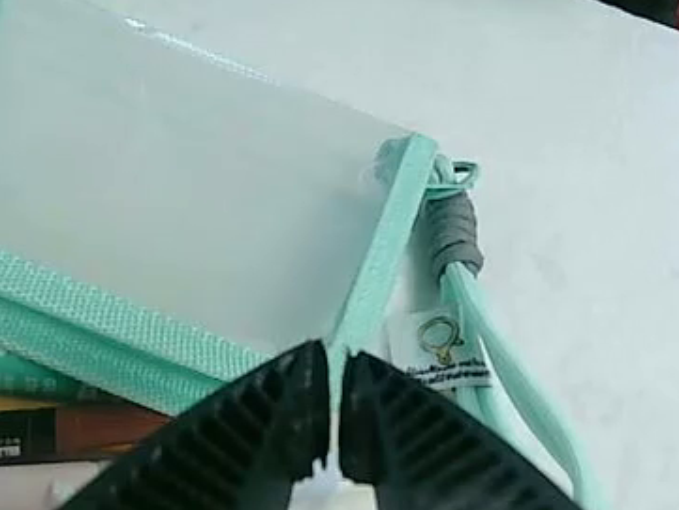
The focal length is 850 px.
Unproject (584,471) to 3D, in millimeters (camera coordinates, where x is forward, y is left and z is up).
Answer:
(221, -64, -56)

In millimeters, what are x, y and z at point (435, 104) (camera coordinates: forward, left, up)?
(318, -36, 57)

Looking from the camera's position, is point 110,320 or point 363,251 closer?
point 110,320

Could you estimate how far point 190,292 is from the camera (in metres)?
0.236

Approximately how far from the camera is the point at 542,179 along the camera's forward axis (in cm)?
30.6

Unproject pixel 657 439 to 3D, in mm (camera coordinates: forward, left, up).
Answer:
(246, -93, -54)

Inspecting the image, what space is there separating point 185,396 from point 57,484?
0.106 ft

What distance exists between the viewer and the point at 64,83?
0.899 feet

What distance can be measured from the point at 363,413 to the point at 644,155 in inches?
9.81

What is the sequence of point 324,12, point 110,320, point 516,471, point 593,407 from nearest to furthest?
1. point 516,471
2. point 110,320
3. point 593,407
4. point 324,12

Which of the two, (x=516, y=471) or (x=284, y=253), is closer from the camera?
(x=516, y=471)

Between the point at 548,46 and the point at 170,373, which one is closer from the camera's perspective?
the point at 170,373

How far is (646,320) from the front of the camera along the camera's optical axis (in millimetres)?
275

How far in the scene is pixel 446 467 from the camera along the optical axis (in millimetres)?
104

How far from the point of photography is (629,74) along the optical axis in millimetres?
366

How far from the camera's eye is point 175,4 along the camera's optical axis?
0.315m

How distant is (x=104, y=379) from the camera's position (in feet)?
0.631

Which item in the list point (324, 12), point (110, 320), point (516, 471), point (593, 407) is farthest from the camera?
point (324, 12)

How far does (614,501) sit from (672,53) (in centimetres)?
23.7

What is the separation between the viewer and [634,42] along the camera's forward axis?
15.09 inches

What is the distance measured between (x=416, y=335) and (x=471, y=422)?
0.434 feet

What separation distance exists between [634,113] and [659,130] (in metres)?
0.012

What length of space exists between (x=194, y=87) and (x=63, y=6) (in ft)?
0.184
